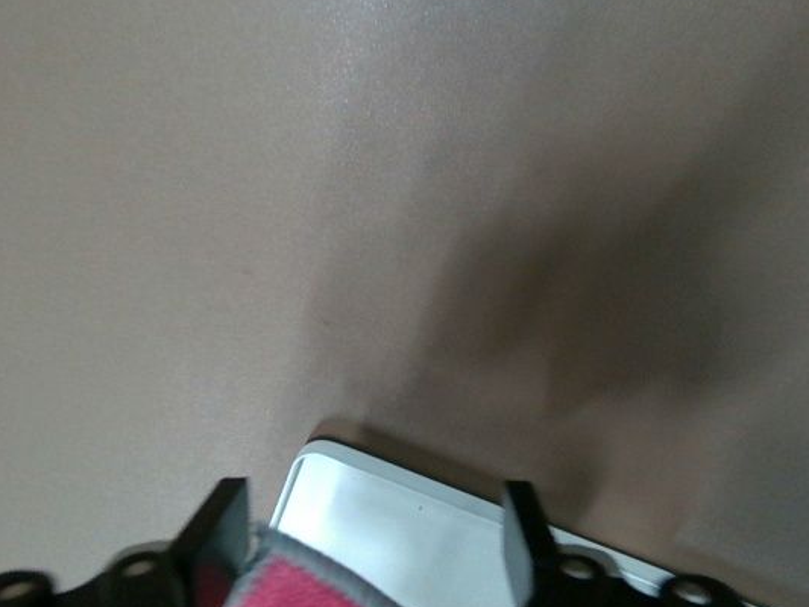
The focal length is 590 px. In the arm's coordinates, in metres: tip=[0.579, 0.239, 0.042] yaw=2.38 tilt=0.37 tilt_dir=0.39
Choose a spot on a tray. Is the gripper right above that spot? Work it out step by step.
Tray: pixel (409, 519)
Going straight down, the gripper lands at: (376, 503)
Offset right in the picture: about 0.001 m
Offset up in the picture: about -0.052 m
Picture right, in the arm's axes = (cos(yaw), sin(yaw)) = (cos(2.38), sin(2.38)) = (-0.724, 0.690)
Picture up, in the arm's axes = (-sin(yaw), cos(yaw)) = (-0.690, -0.724)
Move = offset right * picture right + offset up * picture up = 0.001 * (-0.724, 0.690) + (-0.052) * (-0.690, -0.724) = (0.035, 0.038) m
Target = tip + move = (0.579, 0.239) + (0.035, 0.038) = (0.614, 0.277) m
Length of the move = sqrt(0.035^2 + 0.038^2) = 0.052 m
Lined up (within 0.02 m)? 0.052 >= 0.02, so no
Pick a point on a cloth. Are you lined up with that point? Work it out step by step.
Cloth: pixel (301, 603)
Going straight down, the gripper lands at: (376, 503)
Offset right in the picture: about -0.010 m
Offset up in the picture: about 0.004 m
Picture right, in the arm's axes = (cos(yaw), sin(yaw)) = (cos(2.38), sin(2.38)) = (-0.724, 0.690)
Picture up, in the arm's axes = (-sin(yaw), cos(yaw)) = (-0.690, -0.724)
Move = offset right * picture right + offset up * picture up = -0.010 * (-0.724, 0.690) + 0.004 * (-0.690, -0.724) = (0.004, -0.010) m
Target = tip + move = (0.579, 0.239) + (0.004, -0.010) = (0.583, 0.229) m
Length of the move = sqrt(0.004^2 + (-0.010)^2) = 0.011 m
Lined up (within 0.02 m)? 0.011 < 0.02, so yes
